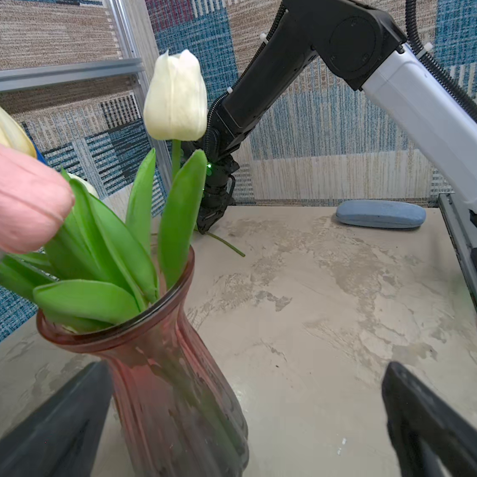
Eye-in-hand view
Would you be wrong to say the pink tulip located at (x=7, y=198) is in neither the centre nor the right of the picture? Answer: no
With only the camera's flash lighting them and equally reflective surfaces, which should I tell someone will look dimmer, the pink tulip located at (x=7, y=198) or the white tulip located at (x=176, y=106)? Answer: the white tulip
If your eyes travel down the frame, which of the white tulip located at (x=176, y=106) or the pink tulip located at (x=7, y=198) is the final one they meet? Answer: the pink tulip
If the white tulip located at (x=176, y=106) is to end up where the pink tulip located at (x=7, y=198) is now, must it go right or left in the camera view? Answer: left
